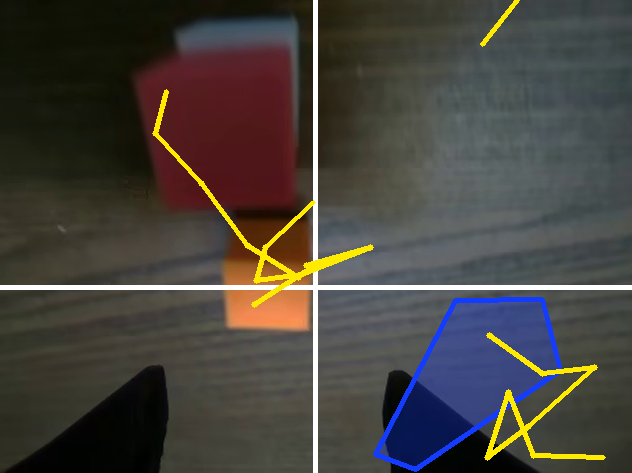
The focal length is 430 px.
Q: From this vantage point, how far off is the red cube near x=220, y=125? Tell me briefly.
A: Depth: 7.4 centimetres.
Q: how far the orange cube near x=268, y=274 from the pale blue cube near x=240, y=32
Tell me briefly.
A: Straight line: 6.5 centimetres.
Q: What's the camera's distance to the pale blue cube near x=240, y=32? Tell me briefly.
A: Estimated at 10.6 centimetres.
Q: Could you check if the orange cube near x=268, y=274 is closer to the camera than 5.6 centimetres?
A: nope
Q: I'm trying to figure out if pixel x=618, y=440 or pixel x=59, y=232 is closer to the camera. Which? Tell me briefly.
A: It looks like pixel x=59, y=232 is nearer.
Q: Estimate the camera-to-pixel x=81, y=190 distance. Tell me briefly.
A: I'd say 13.3 centimetres.
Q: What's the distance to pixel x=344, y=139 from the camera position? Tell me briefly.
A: It's 12.9 centimetres away.
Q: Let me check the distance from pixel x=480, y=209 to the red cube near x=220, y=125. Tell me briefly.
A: It's about 9.9 centimetres.
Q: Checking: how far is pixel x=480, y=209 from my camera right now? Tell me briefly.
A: Roughly 14.3 centimetres from the viewpoint.
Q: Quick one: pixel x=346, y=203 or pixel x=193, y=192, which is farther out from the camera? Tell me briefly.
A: Pixel x=346, y=203 is further away.
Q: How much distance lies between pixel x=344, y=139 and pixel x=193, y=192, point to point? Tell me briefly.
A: Roughly 6.2 centimetres.
